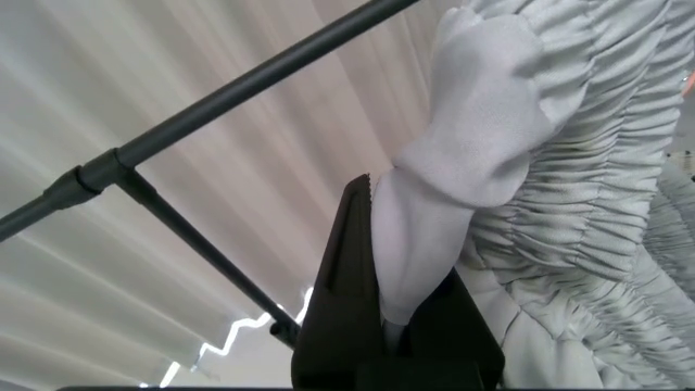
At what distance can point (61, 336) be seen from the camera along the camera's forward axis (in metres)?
1.189

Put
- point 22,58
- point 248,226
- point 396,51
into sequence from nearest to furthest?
point 22,58 → point 396,51 → point 248,226

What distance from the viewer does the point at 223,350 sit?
150.4 centimetres

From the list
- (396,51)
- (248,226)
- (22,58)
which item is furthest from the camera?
(248,226)

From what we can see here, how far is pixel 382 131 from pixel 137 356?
4.196 ft

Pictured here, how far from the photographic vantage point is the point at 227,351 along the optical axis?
4.913 feet

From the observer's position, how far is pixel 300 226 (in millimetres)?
1312

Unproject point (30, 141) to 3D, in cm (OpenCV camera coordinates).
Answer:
(-78.4, -13.5, 86.5)

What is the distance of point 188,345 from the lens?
1.443 metres

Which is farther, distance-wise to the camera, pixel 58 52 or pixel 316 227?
pixel 316 227

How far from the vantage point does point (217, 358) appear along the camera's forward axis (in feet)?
4.894

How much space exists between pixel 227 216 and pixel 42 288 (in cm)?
60.2

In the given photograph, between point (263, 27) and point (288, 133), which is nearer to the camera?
point (263, 27)

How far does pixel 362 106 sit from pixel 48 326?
50.01 inches

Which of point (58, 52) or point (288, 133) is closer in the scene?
point (58, 52)

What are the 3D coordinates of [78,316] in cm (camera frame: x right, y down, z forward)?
(-90.5, 41.3, 117.8)

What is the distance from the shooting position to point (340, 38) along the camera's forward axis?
37.2 cm

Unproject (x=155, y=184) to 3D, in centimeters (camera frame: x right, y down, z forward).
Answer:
(-55.9, -3.5, 103.6)

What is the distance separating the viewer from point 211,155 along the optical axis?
3.470 feet

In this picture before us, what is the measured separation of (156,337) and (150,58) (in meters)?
1.053

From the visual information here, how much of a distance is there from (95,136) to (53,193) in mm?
675

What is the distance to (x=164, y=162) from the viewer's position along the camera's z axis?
102.0 centimetres

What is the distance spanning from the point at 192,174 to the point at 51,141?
1.140 ft
